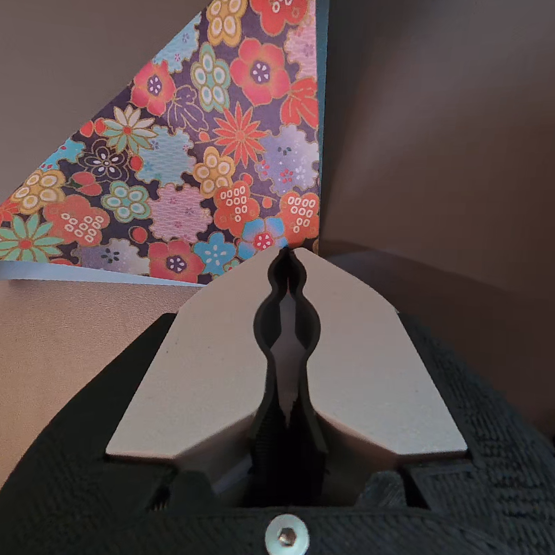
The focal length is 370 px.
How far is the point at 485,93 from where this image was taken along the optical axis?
140mm

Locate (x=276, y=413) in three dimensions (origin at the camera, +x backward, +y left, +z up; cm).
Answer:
(-14.2, 0.0, -5.2)

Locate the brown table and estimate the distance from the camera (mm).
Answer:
(519, 126), 139 mm

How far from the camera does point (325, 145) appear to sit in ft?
0.48

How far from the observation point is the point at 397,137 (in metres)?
0.14

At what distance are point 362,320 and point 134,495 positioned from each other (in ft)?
0.20

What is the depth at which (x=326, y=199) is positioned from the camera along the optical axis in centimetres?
14.6

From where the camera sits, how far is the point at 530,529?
0.05 m

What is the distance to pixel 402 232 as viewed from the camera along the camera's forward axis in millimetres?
142

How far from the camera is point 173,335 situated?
9.0 centimetres

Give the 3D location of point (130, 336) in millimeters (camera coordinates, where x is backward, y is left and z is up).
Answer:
(-152, 58, -24)

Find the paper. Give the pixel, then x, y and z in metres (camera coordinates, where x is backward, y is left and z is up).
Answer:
(212,136), at (-0.143, 0.024, 0.053)

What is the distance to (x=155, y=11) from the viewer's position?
6.11 inches
